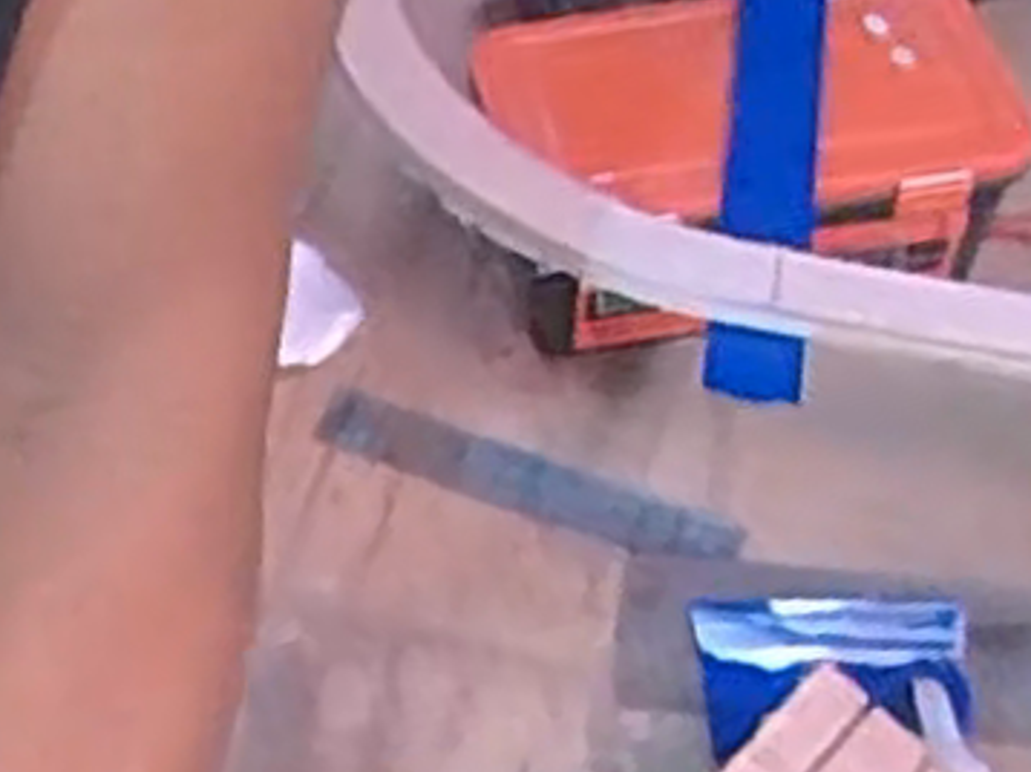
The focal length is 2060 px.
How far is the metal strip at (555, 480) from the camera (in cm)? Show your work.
Edge pixels: (325, 414), (736, 558)
Actual span ≈ 12.1 cm
Span in pixels = √((736 - 325)² + (558 - 414)²) = 435 px
Distance = focal length · actual span / span in pixels = 2060 · 12.1 / 435 = 57.3 cm
